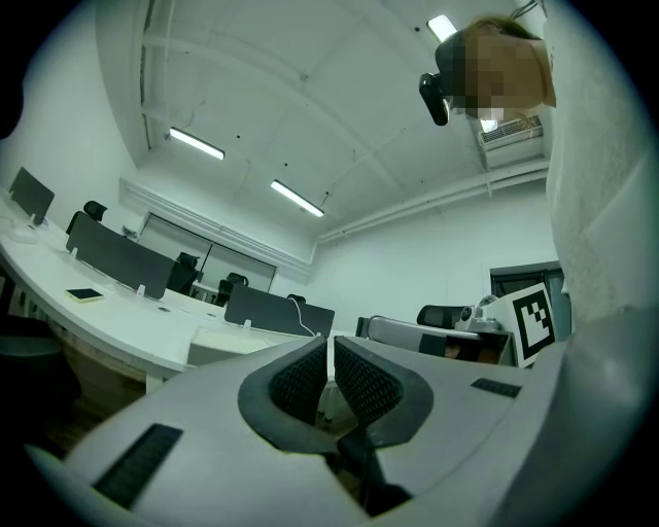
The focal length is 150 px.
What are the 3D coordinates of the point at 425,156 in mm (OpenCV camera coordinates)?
(1538, -1681, 1961)

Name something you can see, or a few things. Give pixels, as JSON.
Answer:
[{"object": "white desk", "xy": [124, 323]}]

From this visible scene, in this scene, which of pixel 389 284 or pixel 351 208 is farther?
pixel 351 208

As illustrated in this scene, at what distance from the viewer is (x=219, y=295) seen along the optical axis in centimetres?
259.5

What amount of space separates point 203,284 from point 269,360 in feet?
14.10

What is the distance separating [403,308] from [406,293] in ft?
0.76

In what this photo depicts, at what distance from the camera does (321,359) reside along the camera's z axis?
0.09m

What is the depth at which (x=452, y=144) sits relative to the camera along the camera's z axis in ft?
5.28

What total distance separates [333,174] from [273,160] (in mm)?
1260

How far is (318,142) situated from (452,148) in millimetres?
2153

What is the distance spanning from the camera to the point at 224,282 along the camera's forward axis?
2678mm

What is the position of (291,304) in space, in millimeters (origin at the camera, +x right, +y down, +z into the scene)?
(-259, 292, 1041)

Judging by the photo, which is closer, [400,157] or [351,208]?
[400,157]

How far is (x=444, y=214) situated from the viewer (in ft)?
7.23

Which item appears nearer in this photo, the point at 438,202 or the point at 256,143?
the point at 438,202

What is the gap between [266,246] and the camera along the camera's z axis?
11.708 feet

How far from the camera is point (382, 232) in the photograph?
312.6cm

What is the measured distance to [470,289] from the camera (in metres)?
1.60
